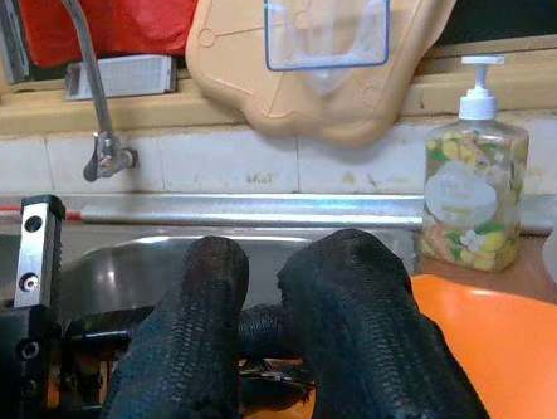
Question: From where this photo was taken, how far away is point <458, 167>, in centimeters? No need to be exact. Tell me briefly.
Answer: The camera sees point <458, 167> at a depth of 45 centimeters.

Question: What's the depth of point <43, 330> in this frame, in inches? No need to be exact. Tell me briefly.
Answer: The distance from the camera to point <43, 330> is 6 inches.

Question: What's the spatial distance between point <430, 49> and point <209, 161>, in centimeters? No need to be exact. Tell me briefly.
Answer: Between point <430, 49> and point <209, 161>, the distance is 30 centimeters.

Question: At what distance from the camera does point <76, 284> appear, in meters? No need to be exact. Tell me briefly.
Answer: The range from the camera to point <76, 284> is 0.55 meters.

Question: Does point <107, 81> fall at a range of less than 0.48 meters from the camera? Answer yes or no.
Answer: no

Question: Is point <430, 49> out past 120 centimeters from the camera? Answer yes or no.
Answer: no

